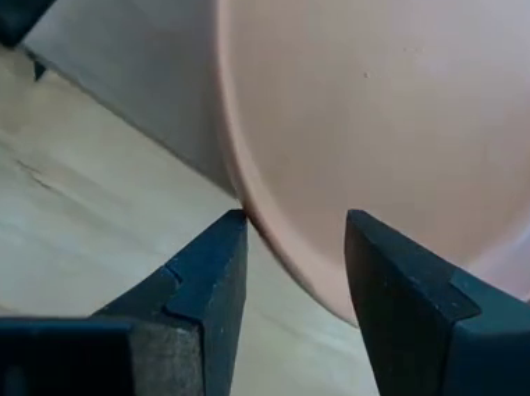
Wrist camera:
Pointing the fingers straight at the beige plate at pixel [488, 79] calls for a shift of 7 centimetres right and 2 centimetres up.
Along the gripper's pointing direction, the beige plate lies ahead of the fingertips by 7 centimetres.
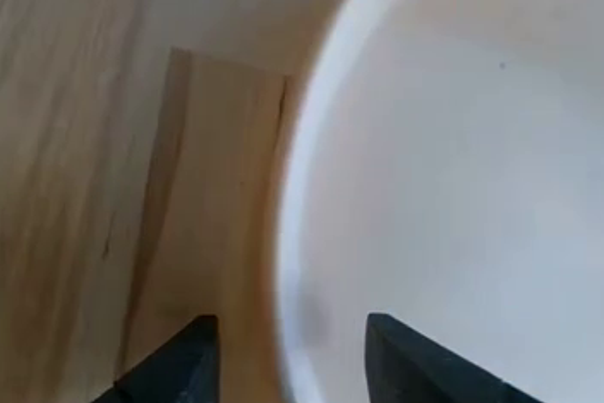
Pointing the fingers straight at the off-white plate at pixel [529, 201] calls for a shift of 6 centimetres right and 2 centimetres up.
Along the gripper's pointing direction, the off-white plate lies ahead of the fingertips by 3 centimetres.
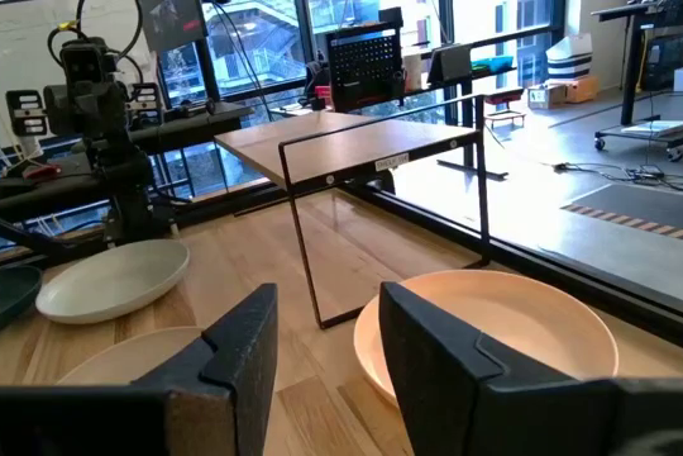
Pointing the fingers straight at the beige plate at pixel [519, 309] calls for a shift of 19 centimetres right and 14 centimetres down.
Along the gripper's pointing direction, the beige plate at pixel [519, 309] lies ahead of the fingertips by 22 centimetres.
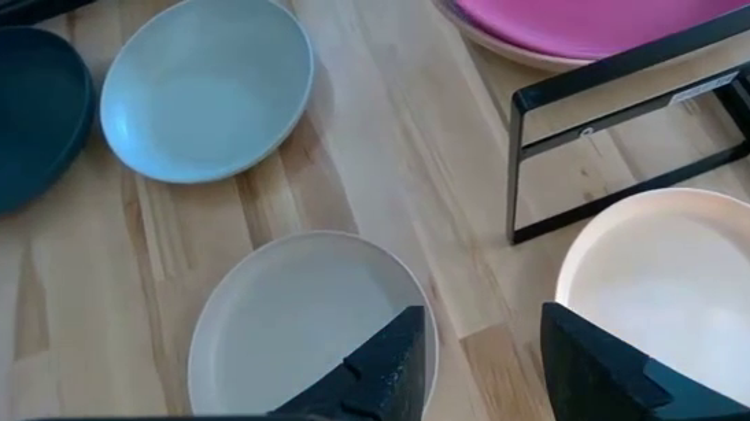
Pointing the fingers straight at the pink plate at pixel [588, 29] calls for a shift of 11 centimetres right and 10 centimetres up.
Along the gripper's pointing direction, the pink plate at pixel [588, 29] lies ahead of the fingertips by 31 centimetres.
